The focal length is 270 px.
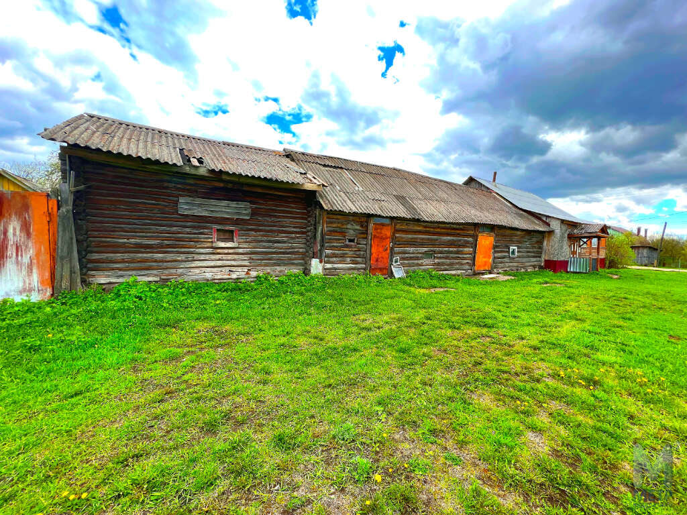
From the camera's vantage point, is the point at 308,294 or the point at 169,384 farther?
the point at 308,294

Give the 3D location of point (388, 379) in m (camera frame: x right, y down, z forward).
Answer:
(0.66, 1.79, 3.95)

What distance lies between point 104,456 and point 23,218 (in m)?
7.33

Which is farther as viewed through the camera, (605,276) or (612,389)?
(605,276)

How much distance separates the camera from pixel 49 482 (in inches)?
86.9

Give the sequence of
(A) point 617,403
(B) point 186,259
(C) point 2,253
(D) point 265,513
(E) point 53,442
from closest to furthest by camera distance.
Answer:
(D) point 265,513
(E) point 53,442
(A) point 617,403
(C) point 2,253
(B) point 186,259

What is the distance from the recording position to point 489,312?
765cm

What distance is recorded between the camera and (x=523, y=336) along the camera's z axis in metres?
5.91

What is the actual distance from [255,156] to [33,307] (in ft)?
26.6

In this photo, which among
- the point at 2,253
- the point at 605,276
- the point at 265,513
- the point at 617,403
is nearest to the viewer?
the point at 265,513

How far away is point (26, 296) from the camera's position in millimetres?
6480

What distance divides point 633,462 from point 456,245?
12.8 meters

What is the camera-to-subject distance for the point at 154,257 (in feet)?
27.4

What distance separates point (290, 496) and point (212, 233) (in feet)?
27.6

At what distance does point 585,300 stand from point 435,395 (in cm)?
999

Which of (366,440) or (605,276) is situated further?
(605,276)

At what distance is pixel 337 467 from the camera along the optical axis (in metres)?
2.48

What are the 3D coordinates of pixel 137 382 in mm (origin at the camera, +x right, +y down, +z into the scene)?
(-2806, 1707, 3680)

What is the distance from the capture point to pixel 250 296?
7996 mm

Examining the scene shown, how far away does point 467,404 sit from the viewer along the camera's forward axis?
3.48 meters

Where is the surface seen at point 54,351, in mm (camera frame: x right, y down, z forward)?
(-4604, 1499, 4289)

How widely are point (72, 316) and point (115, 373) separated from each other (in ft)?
10.5

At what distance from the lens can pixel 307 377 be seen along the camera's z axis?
3.95m
